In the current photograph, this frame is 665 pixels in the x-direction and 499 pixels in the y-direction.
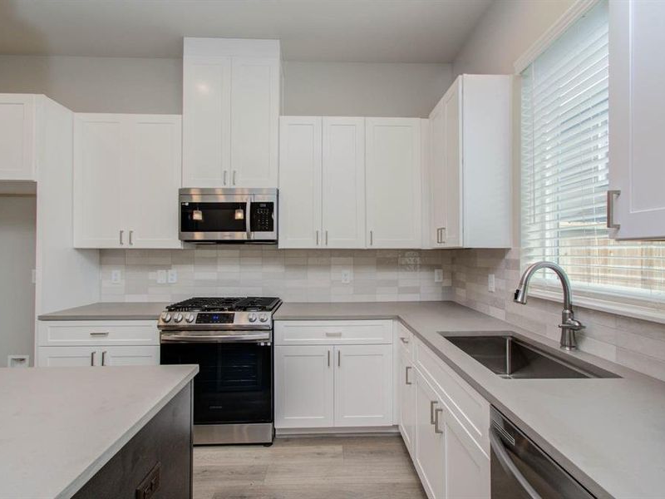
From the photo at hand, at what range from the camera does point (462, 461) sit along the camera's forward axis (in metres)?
1.31

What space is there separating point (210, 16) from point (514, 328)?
109 inches

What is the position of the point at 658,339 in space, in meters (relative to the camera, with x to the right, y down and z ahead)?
(1.06, 0.29, 1.14)

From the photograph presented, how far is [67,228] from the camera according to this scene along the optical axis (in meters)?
2.70

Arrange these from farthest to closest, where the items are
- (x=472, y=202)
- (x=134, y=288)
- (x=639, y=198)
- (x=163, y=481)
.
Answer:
(x=134, y=288), (x=472, y=202), (x=163, y=481), (x=639, y=198)

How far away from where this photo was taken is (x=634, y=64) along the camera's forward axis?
82 cm

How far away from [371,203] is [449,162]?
69 centimetres

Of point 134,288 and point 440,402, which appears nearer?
point 440,402

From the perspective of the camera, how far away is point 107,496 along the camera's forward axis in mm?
802

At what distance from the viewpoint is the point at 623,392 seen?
3.43ft

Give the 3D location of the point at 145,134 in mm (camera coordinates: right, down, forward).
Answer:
(-1407, -872, 2754)

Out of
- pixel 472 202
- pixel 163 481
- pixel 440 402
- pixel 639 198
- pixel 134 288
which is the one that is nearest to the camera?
pixel 639 198

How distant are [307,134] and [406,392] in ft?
6.42

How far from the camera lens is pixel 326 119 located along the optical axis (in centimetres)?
275

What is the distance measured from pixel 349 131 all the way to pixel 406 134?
44 centimetres

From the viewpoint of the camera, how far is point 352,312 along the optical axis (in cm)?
258

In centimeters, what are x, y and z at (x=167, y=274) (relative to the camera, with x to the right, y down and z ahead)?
(-137, 20, 303)

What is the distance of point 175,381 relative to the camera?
3.72 ft

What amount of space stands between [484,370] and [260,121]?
90.6 inches

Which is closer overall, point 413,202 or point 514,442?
point 514,442

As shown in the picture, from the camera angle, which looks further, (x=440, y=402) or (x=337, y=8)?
(x=337, y=8)

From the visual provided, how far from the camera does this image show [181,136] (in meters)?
2.75

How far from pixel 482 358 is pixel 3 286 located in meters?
3.54
